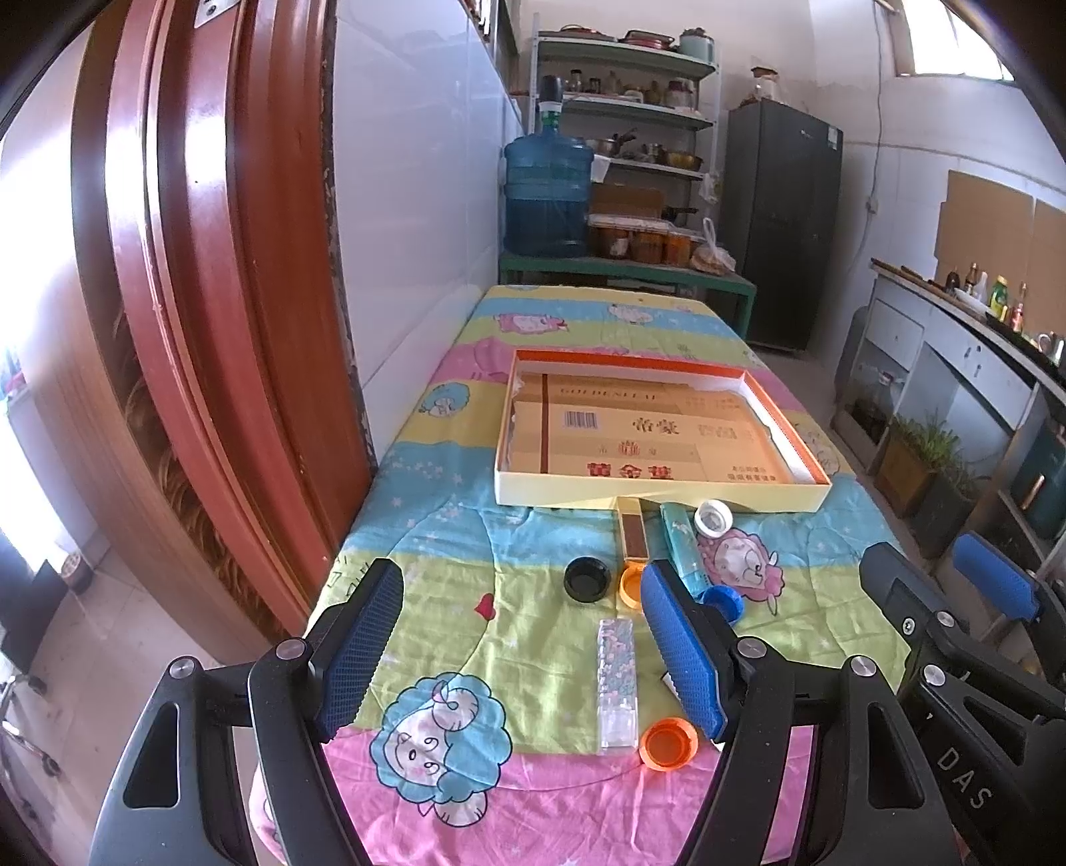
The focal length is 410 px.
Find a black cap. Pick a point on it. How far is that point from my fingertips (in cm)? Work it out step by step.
Where the fingertips would meet: at (524, 563), depth ≈ 13.1 cm
Black cap: at (586, 578), depth ≈ 26.4 cm
Ahead = object depth - fingertip depth = 26.4 - 13.1 = 13.3 cm
Right of the fingertips ≈ 4.1 cm
Down from the fingertips ≈ 4.7 cm
Distance = sqrt(ahead^2 + right^2 + down^2) = sqrt(13.3^2 + 4.1^2 + 4.7^2) = 14.7 cm
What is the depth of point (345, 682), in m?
0.07
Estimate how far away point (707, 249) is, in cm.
110.2
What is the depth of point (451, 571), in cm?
26.8
